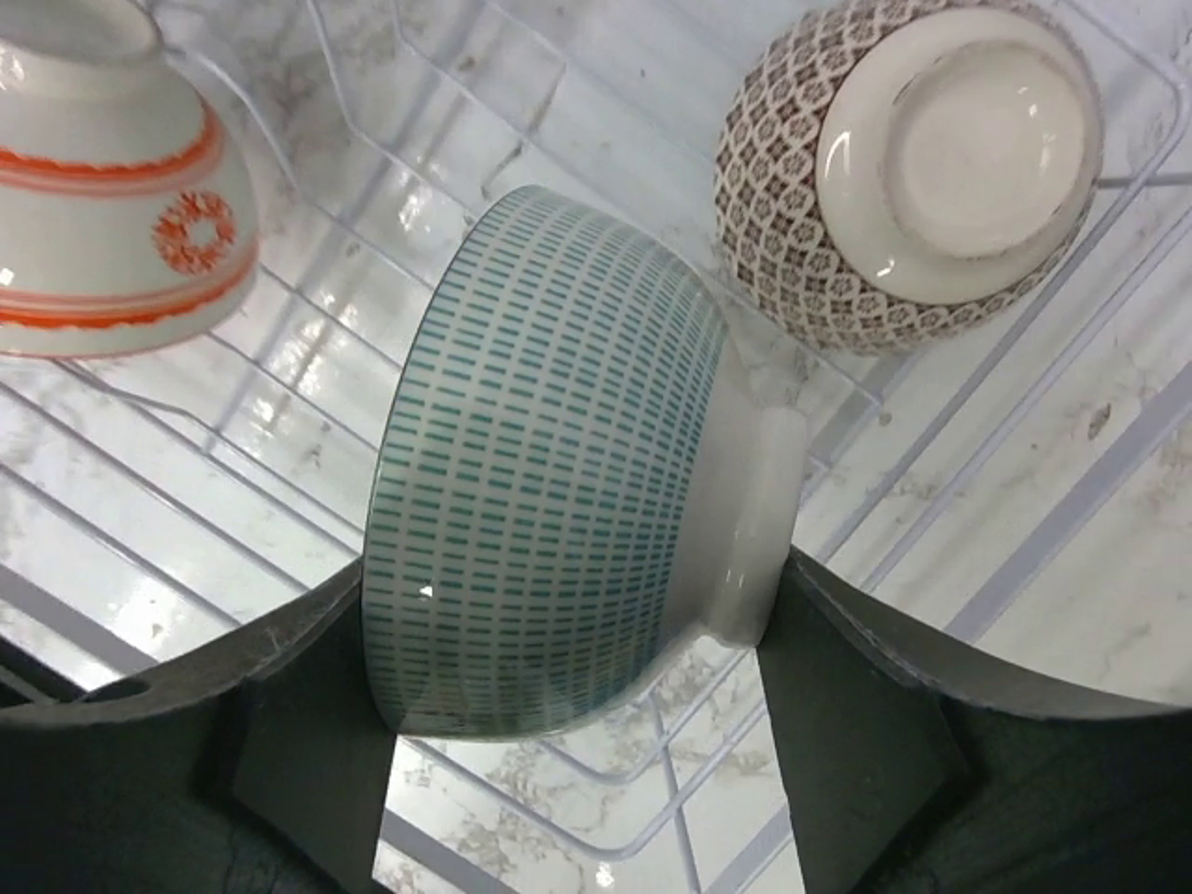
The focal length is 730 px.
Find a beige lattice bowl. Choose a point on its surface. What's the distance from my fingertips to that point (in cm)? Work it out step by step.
Where the fingertips would meet: at (583, 550), depth ~ 14.9 cm
Beige lattice bowl: at (907, 162), depth ~ 18.4 cm
Ahead = object depth - fingertip depth = 18.4 - 14.9 = 3.5 cm
Right of the fingertips ~ 8.2 cm
Down from the fingertips ~ -9.3 cm
Total distance = sqrt(ahead**2 + right**2 + down**2) = sqrt(3.5**2 + 8.2**2 + (-9.3)**2) = 12.9 cm
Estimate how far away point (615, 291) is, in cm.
11.2
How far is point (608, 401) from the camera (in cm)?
10.5
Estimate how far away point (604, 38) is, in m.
0.253
